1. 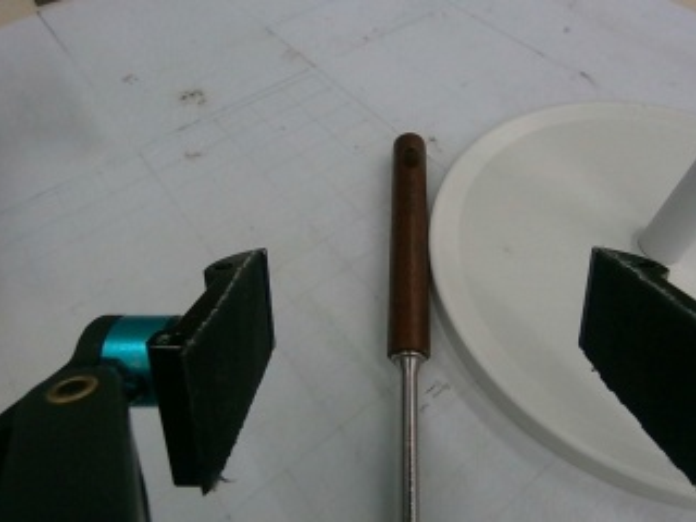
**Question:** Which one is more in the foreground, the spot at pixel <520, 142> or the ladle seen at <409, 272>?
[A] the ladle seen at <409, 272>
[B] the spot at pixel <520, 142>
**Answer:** A

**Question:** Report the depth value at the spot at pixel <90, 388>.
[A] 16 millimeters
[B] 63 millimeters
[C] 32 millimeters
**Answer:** B

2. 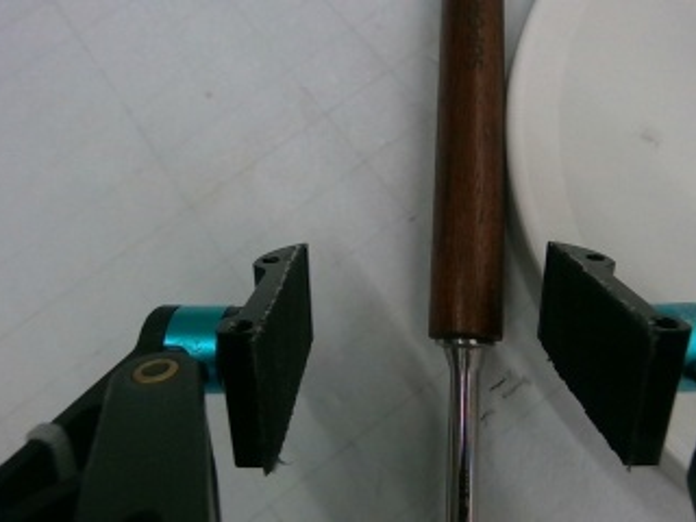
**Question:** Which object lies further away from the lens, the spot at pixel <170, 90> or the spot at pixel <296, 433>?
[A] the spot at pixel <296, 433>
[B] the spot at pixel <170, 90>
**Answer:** B

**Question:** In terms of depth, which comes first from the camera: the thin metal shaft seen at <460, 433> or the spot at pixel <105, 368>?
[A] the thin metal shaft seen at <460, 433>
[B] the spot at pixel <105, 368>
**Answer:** A

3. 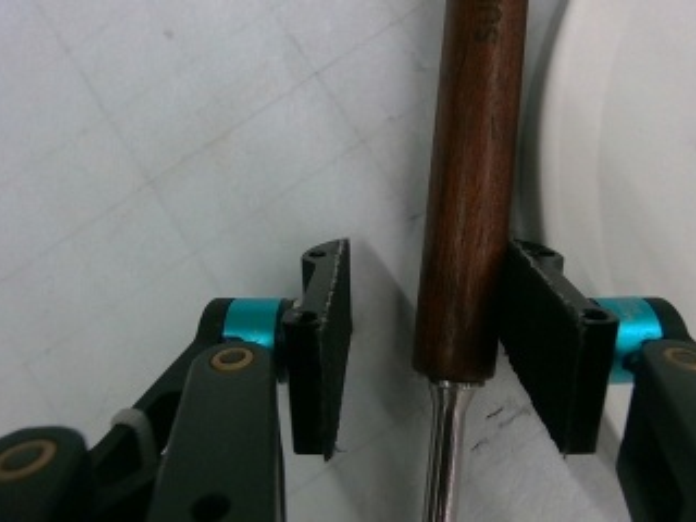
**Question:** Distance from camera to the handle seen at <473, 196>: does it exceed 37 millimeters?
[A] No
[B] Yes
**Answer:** B

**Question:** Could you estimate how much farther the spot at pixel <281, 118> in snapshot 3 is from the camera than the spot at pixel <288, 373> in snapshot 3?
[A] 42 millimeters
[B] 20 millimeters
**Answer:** A

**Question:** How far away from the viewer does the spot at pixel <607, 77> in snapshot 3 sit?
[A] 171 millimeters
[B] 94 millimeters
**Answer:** B

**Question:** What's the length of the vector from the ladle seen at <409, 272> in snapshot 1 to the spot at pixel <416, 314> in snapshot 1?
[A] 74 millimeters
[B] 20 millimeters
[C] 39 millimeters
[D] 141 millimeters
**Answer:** B

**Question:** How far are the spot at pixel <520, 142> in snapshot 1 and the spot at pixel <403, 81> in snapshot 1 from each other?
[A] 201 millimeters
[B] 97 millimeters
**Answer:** B

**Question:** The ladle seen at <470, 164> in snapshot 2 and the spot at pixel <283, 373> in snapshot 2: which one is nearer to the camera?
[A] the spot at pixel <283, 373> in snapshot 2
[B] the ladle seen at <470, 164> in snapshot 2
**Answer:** A

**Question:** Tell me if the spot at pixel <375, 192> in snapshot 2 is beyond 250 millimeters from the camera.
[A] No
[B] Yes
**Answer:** A

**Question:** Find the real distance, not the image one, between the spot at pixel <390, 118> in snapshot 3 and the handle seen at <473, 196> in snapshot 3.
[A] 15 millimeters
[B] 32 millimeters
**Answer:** B

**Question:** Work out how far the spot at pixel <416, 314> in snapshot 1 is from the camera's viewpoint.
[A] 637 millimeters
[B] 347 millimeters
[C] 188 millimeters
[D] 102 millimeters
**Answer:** C

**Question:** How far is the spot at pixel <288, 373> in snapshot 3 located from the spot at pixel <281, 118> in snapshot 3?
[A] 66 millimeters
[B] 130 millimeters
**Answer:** A

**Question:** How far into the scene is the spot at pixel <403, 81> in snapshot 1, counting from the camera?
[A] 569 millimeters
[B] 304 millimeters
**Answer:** B

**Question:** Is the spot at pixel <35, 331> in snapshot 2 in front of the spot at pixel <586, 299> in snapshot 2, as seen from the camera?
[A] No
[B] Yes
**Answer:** A

